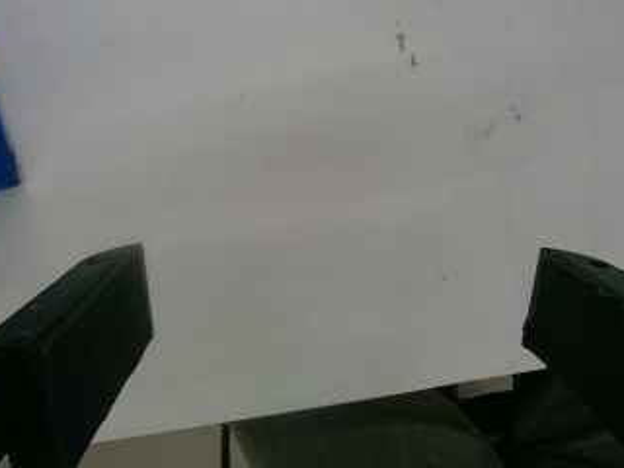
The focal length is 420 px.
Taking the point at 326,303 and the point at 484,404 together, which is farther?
the point at 484,404

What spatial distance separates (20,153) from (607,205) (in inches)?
10.68

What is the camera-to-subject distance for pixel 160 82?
0.186 m

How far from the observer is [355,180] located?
19.4cm

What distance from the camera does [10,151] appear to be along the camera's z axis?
0.189 metres

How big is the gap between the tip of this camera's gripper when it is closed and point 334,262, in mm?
87

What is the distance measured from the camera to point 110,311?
79 mm

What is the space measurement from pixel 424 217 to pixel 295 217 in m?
0.059

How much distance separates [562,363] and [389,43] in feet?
0.495

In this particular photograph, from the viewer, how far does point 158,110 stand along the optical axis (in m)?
0.188

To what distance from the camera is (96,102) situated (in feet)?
0.613

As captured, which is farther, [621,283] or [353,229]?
[353,229]

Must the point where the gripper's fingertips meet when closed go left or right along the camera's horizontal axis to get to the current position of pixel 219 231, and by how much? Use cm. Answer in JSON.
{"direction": "left", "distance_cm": 4.9}

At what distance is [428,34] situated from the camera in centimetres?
18.4

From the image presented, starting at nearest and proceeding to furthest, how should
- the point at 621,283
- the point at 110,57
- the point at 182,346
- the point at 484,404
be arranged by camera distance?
the point at 621,283 → the point at 110,57 → the point at 182,346 → the point at 484,404

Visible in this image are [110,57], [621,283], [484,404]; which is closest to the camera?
[621,283]

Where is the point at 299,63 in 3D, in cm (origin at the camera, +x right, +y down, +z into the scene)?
(-0.6, -7.5, 18.6)

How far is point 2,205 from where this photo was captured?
194mm

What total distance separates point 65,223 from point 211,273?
0.074 meters

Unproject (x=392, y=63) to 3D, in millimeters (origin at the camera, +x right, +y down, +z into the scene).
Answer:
(35, -75, 186)

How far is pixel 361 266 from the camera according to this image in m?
0.201

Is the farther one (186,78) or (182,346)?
(182,346)

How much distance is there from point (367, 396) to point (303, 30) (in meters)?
0.175

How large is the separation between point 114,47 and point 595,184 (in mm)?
224

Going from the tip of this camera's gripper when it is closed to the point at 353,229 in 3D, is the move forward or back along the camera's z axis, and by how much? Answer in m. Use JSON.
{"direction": "forward", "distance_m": 0.084}

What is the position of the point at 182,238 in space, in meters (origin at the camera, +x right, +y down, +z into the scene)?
(-0.061, 0.002, 0.198)

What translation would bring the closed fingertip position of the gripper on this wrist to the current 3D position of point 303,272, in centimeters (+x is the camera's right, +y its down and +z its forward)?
(-0.9, 1.0, 8.7)
